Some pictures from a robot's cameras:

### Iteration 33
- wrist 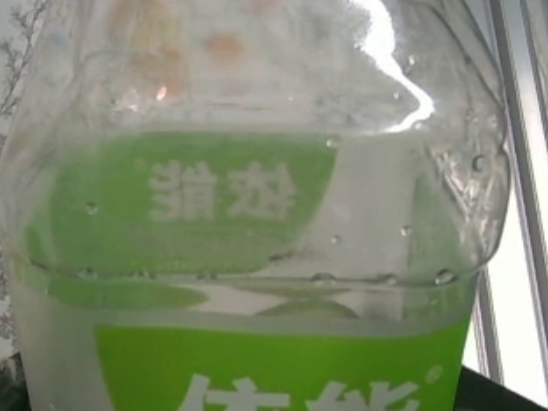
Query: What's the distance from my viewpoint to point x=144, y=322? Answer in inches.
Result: Close to 2.9 inches.

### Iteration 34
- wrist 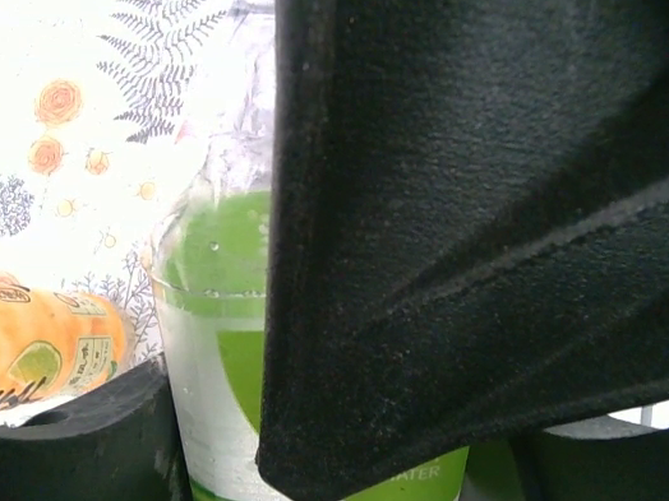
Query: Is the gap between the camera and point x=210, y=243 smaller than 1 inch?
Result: No.
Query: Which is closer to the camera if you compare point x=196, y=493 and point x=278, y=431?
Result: The nearer one is point x=278, y=431.
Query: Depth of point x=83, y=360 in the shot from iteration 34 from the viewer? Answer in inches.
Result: Around 10.4 inches.
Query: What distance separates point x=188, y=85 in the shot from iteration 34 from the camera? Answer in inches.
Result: I'd estimate 13.9 inches.

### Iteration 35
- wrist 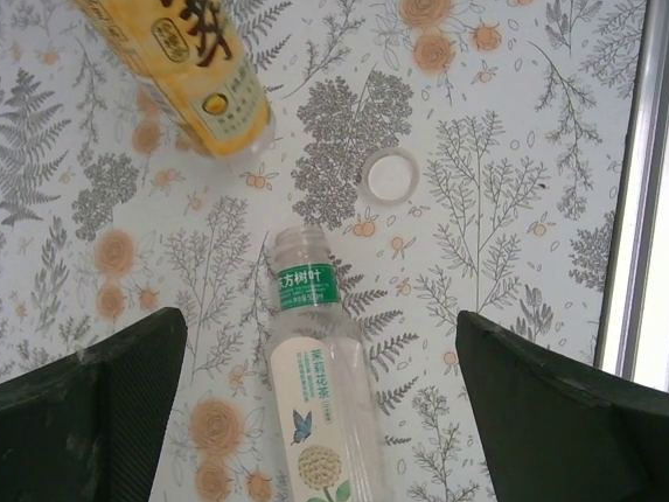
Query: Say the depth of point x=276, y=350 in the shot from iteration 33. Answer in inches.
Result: That's 2.9 inches.

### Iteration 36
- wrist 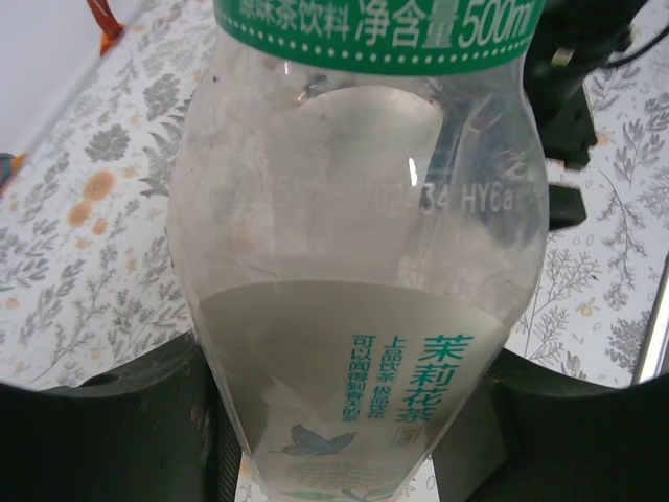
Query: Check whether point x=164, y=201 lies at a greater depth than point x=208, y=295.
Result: Yes.
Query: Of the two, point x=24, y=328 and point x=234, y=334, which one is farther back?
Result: Looks like point x=24, y=328.
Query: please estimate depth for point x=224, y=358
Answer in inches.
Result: Somewhere near 3.0 inches.
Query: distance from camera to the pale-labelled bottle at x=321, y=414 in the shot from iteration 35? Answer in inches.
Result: That's 10.8 inches.
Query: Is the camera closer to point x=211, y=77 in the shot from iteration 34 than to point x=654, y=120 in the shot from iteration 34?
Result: No.

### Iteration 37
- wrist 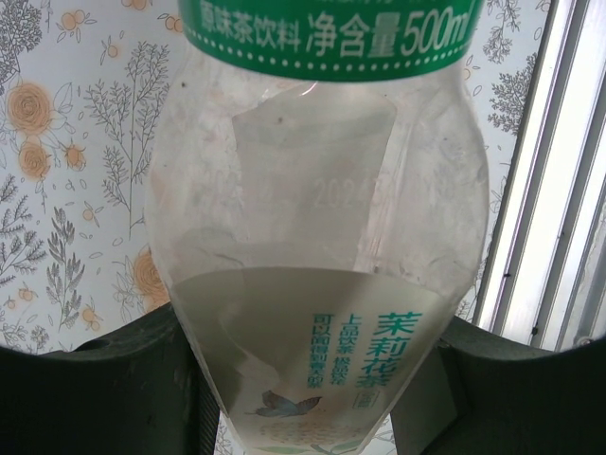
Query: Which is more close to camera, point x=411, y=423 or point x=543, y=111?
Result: Going with point x=411, y=423.
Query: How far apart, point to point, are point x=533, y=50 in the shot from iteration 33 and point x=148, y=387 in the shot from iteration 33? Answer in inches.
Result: Approximately 13.8 inches.

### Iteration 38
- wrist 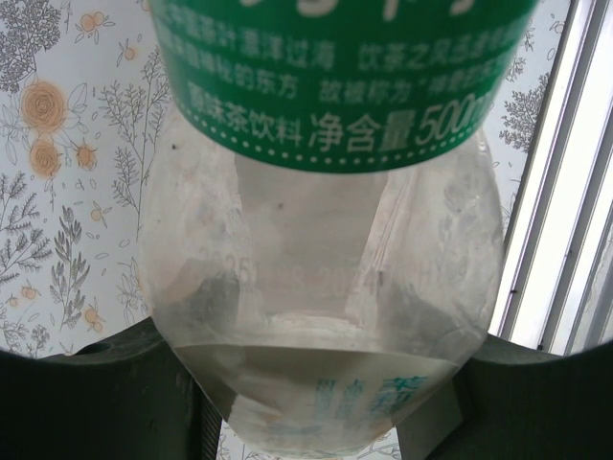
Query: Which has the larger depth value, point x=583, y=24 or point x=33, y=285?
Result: Farther: point x=33, y=285
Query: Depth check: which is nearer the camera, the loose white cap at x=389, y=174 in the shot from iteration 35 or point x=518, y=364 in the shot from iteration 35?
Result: Should be point x=518, y=364 in the shot from iteration 35.
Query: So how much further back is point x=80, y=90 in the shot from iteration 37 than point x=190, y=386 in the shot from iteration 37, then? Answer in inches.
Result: Estimated 8.0 inches.
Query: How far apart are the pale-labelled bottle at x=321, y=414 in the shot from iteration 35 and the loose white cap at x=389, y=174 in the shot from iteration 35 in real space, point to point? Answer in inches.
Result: About 7.0 inches apart.
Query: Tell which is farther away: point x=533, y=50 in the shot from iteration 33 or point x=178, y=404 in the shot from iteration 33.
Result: I'd go with point x=533, y=50 in the shot from iteration 33.
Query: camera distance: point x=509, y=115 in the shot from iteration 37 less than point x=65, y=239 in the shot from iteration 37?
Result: Yes.
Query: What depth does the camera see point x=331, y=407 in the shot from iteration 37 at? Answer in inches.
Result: Estimated at 3.3 inches.
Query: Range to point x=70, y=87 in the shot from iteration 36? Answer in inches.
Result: About 22.9 inches.
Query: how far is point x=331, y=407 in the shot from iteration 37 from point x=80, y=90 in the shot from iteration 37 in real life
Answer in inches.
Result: I'd say 12.5 inches.
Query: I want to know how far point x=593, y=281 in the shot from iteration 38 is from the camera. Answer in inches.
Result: Roughly 10.5 inches from the viewpoint.
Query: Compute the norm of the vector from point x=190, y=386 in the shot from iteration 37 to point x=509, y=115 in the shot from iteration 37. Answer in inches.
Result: About 10.5 inches, straight-line.
